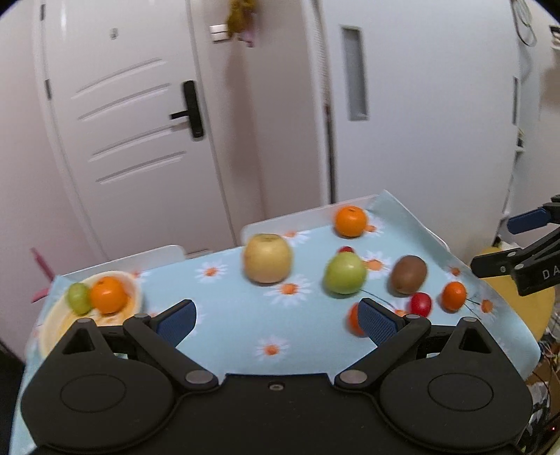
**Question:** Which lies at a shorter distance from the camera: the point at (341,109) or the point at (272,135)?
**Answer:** The point at (341,109)

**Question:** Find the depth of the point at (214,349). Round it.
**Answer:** 29 cm

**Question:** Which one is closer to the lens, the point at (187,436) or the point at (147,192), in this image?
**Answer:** The point at (187,436)

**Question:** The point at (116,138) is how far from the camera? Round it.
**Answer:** 101 cm

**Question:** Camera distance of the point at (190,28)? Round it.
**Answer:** 84 cm

